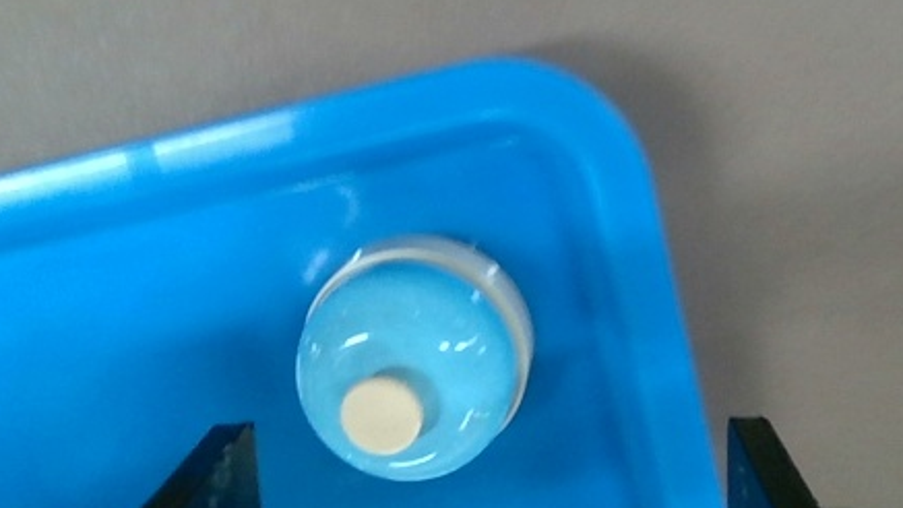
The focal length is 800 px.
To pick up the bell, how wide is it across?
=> 0.063m
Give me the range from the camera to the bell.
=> 0.195m
